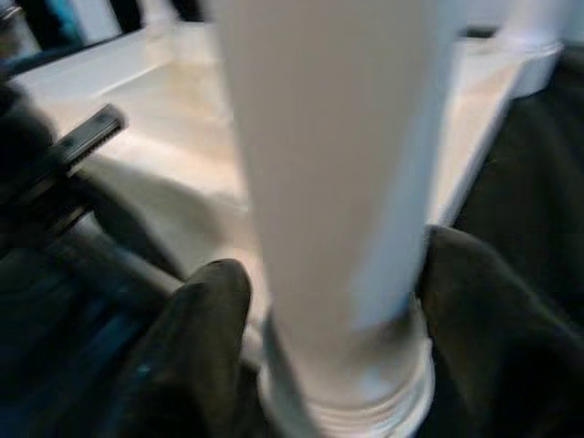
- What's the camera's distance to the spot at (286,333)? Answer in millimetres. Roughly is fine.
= 86
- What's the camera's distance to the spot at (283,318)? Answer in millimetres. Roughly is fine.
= 84
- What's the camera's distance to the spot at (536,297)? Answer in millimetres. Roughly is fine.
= 72
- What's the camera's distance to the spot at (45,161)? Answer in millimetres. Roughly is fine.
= 152
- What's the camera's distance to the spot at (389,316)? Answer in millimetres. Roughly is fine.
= 79
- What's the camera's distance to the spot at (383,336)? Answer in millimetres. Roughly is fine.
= 82
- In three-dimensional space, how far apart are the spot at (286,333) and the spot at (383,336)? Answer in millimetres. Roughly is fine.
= 22
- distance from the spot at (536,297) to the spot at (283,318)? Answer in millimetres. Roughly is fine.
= 52
